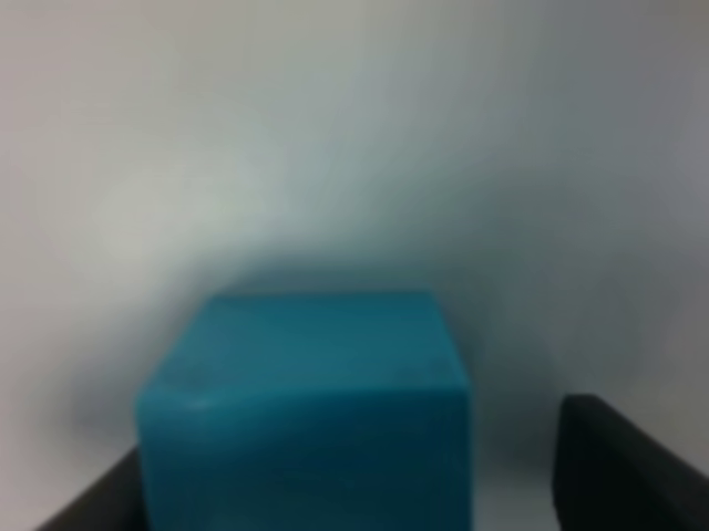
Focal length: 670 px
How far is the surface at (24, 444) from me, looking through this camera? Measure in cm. The distance between the lens and the surface at (24, 444) is 11.8 centimetres.
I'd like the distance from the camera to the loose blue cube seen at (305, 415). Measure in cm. The distance from the camera to the loose blue cube seen at (305, 415) comes out to 8.4 centimetres.
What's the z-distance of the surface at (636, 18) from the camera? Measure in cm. The surface at (636, 18) appears at a camera distance of 10.2 centimetres.
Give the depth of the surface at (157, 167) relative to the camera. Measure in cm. In camera coordinates, the surface at (157, 167) has a depth of 10.8 centimetres.
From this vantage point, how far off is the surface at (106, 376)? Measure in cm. The surface at (106, 376) has a depth from the camera of 11.4 centimetres.
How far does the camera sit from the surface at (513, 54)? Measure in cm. Along the camera's viewing axis, the surface at (513, 54) is 10.3 centimetres out.
